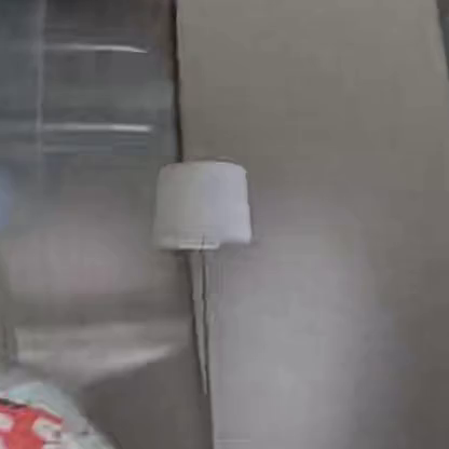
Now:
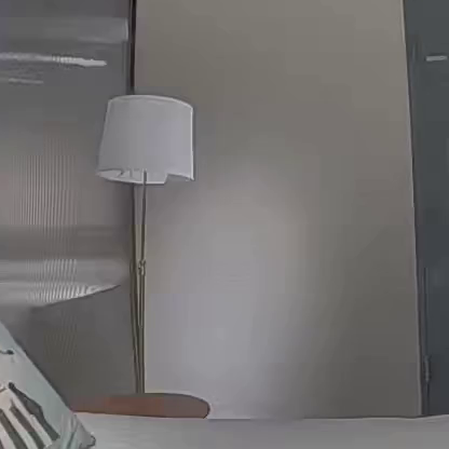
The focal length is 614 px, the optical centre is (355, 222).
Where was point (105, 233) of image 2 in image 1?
[165, 302]
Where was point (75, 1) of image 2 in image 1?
[118, 70]
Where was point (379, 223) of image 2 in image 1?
[438, 269]
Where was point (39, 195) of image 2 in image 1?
[98, 266]
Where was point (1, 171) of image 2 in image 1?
[59, 245]
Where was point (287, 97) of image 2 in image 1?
[336, 150]
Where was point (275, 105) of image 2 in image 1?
[325, 159]
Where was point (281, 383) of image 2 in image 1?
[350, 436]
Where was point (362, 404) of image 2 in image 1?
out of view
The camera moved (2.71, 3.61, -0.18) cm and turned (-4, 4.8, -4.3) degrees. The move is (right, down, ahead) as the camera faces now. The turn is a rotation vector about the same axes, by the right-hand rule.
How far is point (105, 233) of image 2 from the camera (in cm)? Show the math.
Match in image 1: (165, 302)
Lens distortion: too large to triangulate
Depth: about 255.6 cm
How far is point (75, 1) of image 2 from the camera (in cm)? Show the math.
Match in image 1: (118, 70)
Lens distortion: too large to triangulate
Depth: about 232.6 cm
